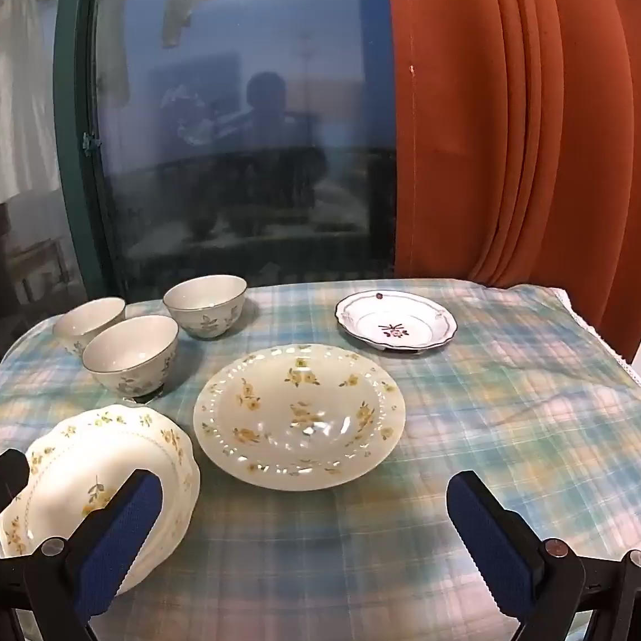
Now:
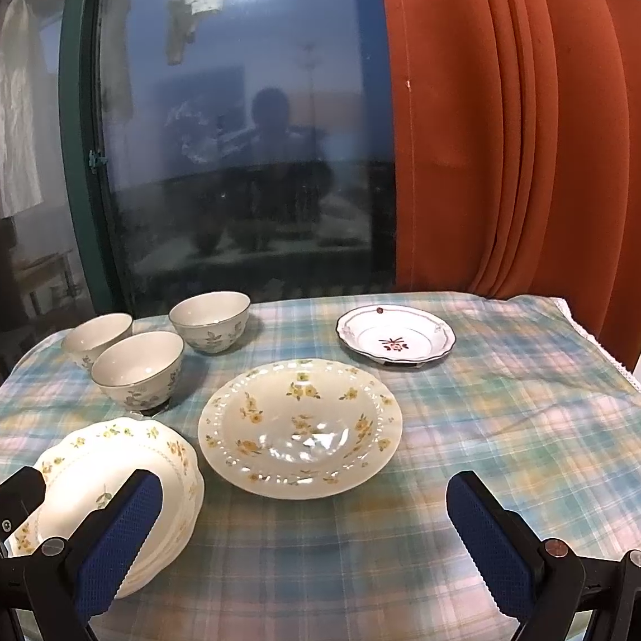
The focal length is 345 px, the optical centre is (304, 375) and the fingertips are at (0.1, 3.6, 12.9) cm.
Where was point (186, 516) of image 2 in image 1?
[181, 509]
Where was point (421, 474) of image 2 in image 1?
[424, 464]
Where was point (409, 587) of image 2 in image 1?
[413, 582]
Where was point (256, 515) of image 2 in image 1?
[254, 507]
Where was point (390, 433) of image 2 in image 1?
[393, 422]
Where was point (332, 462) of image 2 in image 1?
[333, 451]
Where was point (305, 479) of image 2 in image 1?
[305, 469]
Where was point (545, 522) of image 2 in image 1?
[549, 515]
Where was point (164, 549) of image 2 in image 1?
[159, 544]
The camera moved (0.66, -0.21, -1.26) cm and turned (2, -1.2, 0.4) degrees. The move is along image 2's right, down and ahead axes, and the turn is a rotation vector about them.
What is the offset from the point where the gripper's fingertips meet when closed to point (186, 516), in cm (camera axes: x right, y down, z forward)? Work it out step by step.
In image 1: (181, 509)
Lens distortion: too large to triangulate
Depth ≈ 25.1 cm
Right of the camera ≈ -9.5 cm
Down from the camera ≈ 11.5 cm
From the fingertips = (right, down, depth) - fingertips = (-9.5, 11.5, 25.1) - (0.1, 3.6, 12.9) = (-9.6, 7.9, 12.2) cm
Is that point where the fingertips would close? no
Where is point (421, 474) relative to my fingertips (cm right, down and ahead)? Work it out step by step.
In image 1: (424, 464)
Lens distortion: small
With the camera's turn undone = (424, 464) rotated by (-2, 1.2, -0.4) degrees = (434, 477)
Parallax in x = 434 - 421 = 13 px
Pixels from centre = 434 - 304 = 130 px
Depth = (focal length * move right - pixels from centre * move ahead) / parallax = (345 * 0.66 - 130 * (-1.26)) / 13 = (227.7 - (-163.8)) / 13 = 391.5 / 13 = 30.1 cm
Right of the camera ≈ 11.1 cm
Down from the camera ≈ 9.3 cm
From the fingertips = (right, down, depth) - fingertips = (11.1, 9.3, 30.1) - (0.1, 3.6, 12.9) = (11.0, 5.7, 17.2) cm
Is that point where the fingertips would close? no
